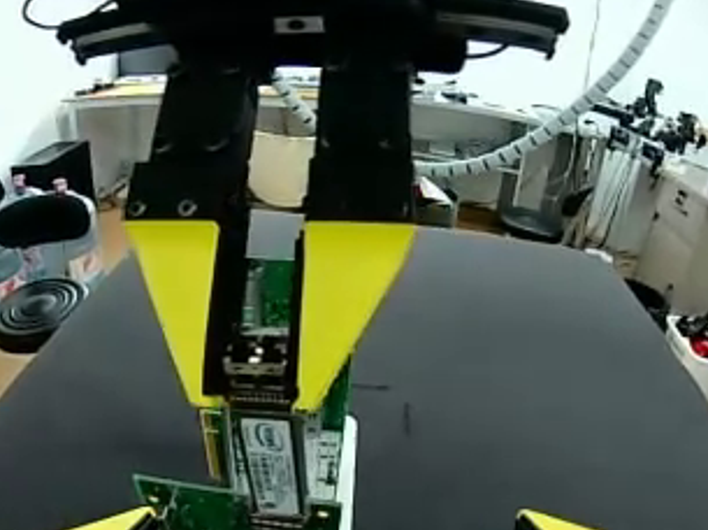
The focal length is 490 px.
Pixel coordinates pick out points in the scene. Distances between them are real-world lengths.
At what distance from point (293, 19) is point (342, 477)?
285 millimetres

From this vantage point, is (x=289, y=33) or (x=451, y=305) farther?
(x=451, y=305)

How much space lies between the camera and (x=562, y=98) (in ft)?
9.17

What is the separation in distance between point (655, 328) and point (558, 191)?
7.691ft

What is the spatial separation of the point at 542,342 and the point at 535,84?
108.86 inches

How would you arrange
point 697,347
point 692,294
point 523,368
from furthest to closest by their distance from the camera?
point 692,294 > point 697,347 > point 523,368

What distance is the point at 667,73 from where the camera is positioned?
2.54 m

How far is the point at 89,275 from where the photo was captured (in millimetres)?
1838

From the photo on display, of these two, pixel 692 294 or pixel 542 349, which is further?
pixel 692 294

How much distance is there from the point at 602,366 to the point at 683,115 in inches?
78.72

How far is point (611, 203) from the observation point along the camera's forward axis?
249.6 centimetres

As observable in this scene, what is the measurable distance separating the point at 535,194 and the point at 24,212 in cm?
264.1

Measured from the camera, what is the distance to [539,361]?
1.499 feet

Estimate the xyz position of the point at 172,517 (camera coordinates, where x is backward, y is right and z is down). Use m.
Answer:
(-0.132, -0.058, 0.078)

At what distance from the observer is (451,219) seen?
244.9 centimetres

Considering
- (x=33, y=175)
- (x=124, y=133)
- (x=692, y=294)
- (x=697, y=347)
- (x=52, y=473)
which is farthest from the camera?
(x=124, y=133)

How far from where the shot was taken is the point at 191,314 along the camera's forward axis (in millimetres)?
94

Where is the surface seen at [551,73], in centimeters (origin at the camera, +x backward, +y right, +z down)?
(-274.0, 122.9, -123.8)

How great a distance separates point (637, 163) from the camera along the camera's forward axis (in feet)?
7.06

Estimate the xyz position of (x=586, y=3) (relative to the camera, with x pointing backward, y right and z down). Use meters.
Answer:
(-2.508, 1.442, -1.690)

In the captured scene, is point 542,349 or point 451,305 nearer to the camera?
point 542,349

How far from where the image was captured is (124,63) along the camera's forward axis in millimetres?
2852
